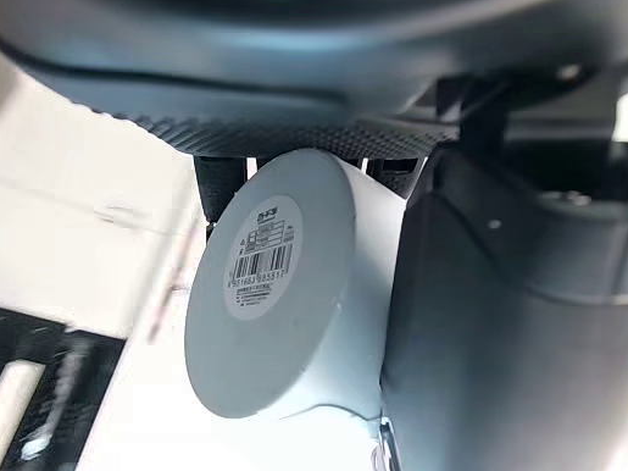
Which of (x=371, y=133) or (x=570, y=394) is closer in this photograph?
(x=570, y=394)

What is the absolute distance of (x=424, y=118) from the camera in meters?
0.07

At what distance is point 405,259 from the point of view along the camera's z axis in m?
0.06

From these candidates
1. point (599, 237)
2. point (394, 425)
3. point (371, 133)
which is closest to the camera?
point (599, 237)

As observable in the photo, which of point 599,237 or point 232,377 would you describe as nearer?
point 599,237

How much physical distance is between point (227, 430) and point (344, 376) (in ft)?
0.09

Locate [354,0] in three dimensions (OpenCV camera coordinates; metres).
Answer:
(0.005, -0.027, 0.045)

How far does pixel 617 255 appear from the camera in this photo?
41mm

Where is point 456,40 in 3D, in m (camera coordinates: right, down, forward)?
(0.018, -0.024, 0.048)

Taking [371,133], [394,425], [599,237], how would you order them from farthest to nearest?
[371,133] → [394,425] → [599,237]

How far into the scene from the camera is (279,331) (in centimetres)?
7.4

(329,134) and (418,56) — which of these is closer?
(418,56)

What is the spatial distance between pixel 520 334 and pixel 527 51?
0.04 meters

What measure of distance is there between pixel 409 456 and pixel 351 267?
0.118ft

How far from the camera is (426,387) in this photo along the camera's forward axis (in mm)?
59

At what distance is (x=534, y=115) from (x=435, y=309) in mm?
29

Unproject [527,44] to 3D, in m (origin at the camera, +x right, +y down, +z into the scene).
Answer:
(0.026, -0.024, 0.048)

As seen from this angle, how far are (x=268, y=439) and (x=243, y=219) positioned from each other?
5.8cm

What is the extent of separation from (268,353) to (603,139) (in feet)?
0.21

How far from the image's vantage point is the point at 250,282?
88 millimetres

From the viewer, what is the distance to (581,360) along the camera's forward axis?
0.05 meters

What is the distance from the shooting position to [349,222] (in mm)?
72

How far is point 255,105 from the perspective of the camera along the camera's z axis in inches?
2.46
